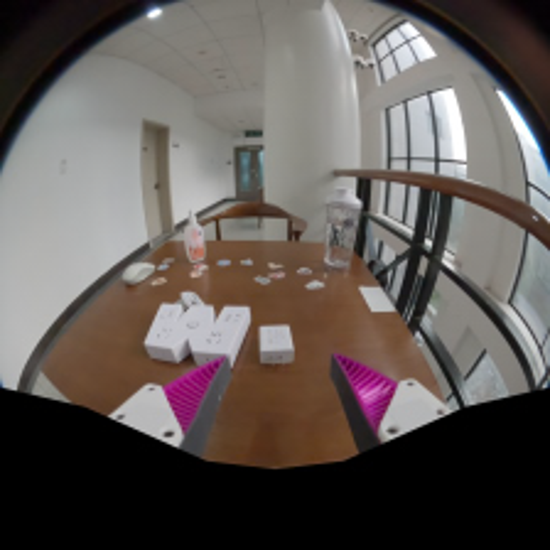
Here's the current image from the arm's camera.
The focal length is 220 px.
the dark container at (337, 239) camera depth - 50 centimeters
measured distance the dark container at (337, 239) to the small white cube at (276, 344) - 32 centimeters
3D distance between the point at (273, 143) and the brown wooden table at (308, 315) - 152 centimeters
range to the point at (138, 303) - 39 centimeters
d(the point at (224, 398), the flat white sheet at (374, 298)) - 35 centimeters
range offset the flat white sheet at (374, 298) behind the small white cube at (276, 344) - 15 centimeters
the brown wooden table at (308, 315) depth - 38 centimeters
